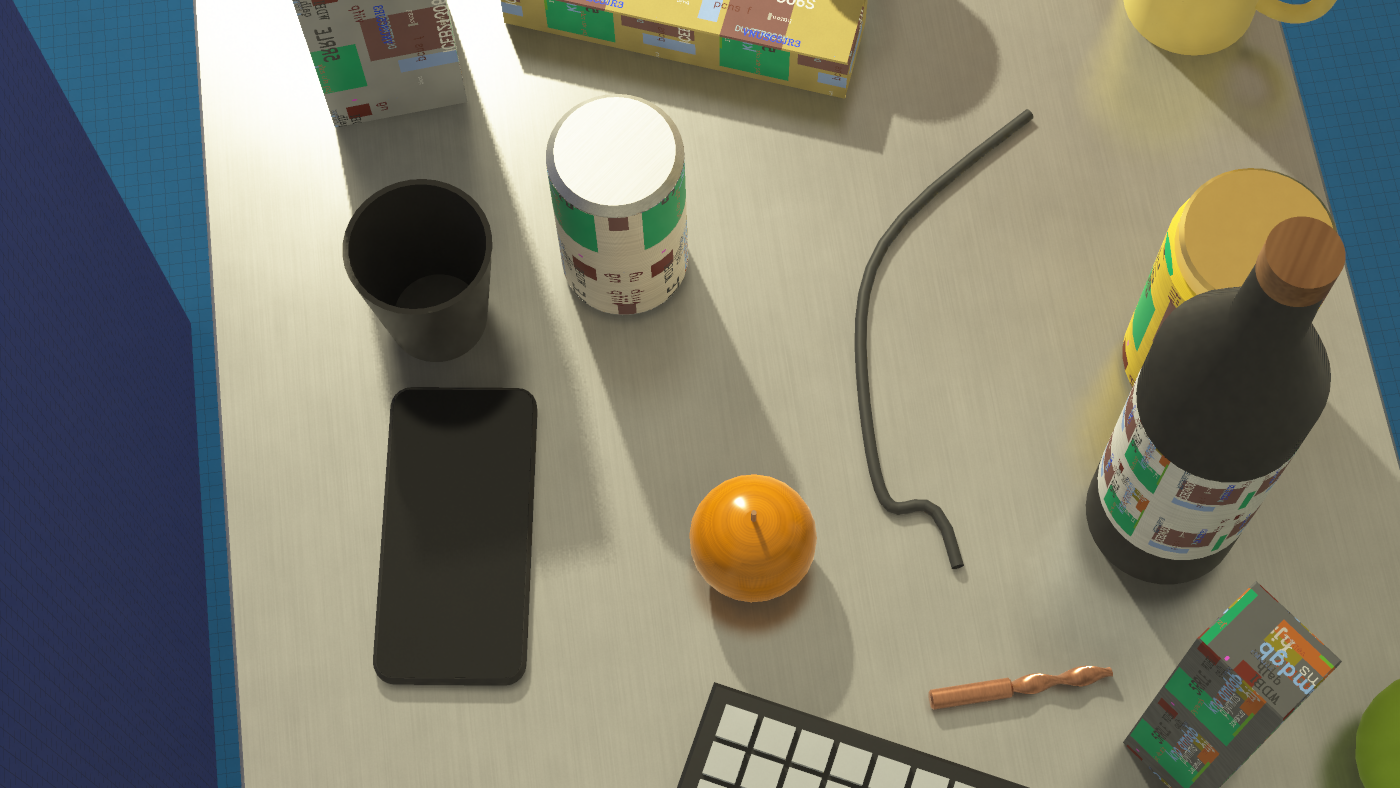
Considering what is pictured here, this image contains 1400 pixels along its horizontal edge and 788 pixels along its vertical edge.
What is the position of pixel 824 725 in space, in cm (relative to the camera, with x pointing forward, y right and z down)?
(107.1, 5.9, 15.8)

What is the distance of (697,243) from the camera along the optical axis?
118.2cm

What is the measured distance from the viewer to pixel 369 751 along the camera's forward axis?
1.08 meters

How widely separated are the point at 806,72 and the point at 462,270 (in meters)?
0.21

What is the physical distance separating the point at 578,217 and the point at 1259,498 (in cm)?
34.1

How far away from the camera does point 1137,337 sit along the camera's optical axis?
111.0cm

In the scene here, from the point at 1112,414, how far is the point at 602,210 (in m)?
0.29

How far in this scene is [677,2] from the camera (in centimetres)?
119.4

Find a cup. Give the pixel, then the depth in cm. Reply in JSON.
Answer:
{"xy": [423, 266], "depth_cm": 116.4}

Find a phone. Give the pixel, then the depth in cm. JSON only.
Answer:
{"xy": [456, 537], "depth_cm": 111.4}

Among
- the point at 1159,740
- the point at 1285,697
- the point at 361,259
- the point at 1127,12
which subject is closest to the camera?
the point at 1285,697

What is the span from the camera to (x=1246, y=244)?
101.7 centimetres

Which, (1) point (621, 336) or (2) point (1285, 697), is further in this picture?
(1) point (621, 336)

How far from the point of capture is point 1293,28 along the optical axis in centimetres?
208.3

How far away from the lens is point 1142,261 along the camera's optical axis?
1.18m

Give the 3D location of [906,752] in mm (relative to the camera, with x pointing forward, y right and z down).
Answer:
(1066, 98, 170)

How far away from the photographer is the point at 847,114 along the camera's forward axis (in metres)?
1.21

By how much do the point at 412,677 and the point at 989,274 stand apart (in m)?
0.36
